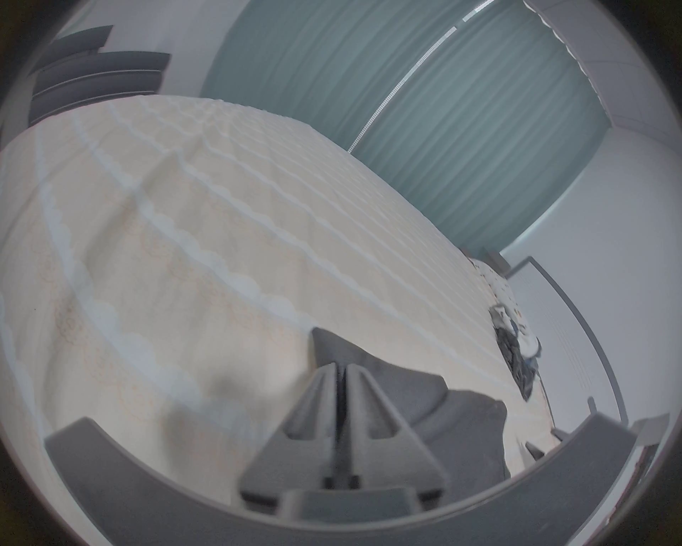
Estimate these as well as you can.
(1) Length of the straight line joining the point at (421,246) and the point at (261,278)?
A: 0.488 m
B: 0.944 m
Solution: A
(2) Is the point at (263,370) located more distant from the camera compared to the point at (261,278)?
A: Yes
B: No
Solution: B
(3) Would you say the point at (242,397) or the point at (251,144) is farther from the camera?
A: the point at (251,144)
B: the point at (242,397)
Solution: A
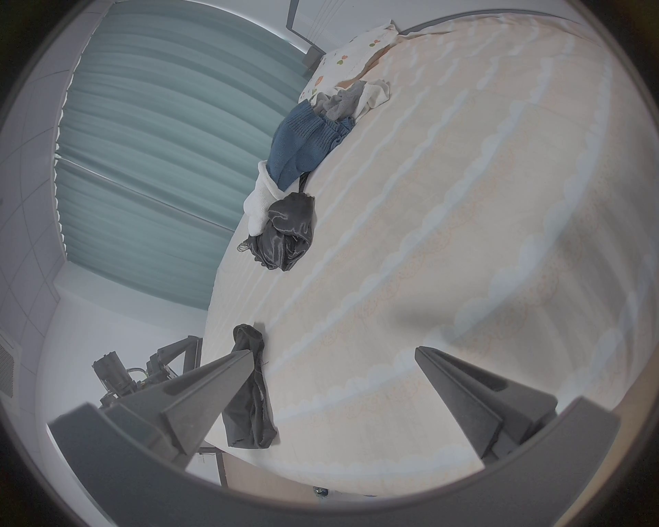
(4) Length of the straight line joining the point at (207,319) and the point at (198,226)?
A: 0.226 m
B: 0.474 m
C: 0.995 m
D: 2.089 m
Solution: C
(5) Is the point at (309,263) located more distant from the camera compared to the point at (252,175)?
A: Yes
B: No
Solution: B
(6) Would you say the point at (479,343) or the point at (228,249) is farther from the camera?
A: the point at (228,249)
B: the point at (479,343)
Solution: A
